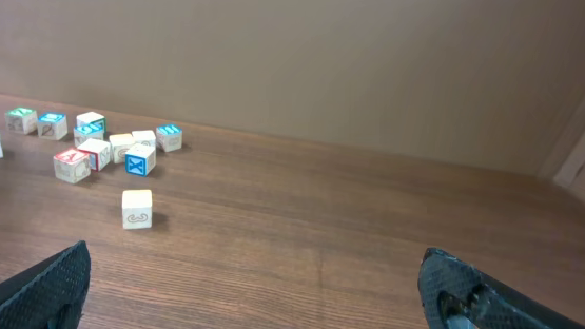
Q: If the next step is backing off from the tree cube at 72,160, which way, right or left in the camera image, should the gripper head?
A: right
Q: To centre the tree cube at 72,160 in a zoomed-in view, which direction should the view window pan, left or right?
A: left
